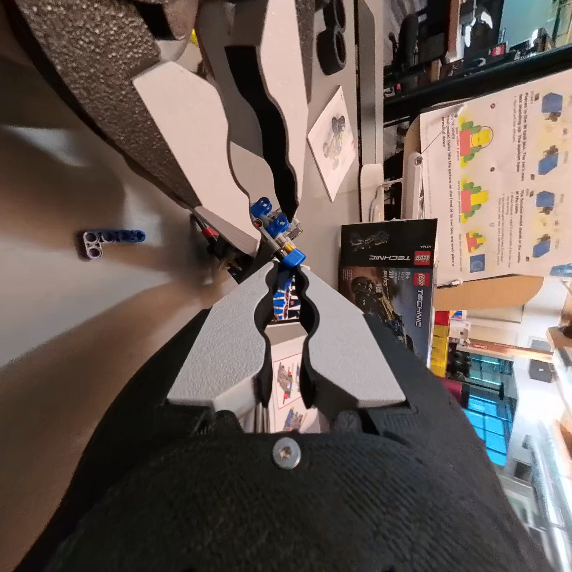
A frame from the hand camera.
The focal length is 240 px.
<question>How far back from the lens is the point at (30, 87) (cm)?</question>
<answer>11.2 centimetres</answer>
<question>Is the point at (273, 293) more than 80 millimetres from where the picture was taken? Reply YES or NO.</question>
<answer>YES</answer>
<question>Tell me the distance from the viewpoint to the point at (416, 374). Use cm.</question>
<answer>7.0 centimetres</answer>
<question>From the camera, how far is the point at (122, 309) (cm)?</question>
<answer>15.2 centimetres</answer>
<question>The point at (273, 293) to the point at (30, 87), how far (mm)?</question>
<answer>149 millimetres</answer>
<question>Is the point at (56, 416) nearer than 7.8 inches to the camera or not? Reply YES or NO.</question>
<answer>YES</answer>
